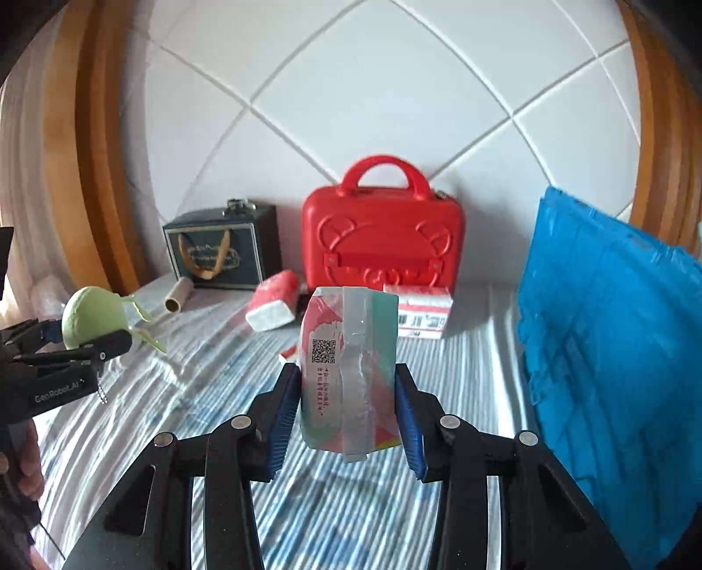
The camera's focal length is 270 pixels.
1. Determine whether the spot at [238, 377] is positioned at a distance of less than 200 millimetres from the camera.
nope
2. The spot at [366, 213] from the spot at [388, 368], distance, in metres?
around 0.327 metres
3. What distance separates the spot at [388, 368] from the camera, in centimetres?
around 10.3 centimetres
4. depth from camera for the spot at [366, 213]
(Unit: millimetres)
around 390 millimetres
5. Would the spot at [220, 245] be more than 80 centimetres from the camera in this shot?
nope
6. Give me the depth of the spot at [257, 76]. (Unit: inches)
around 15.6 inches
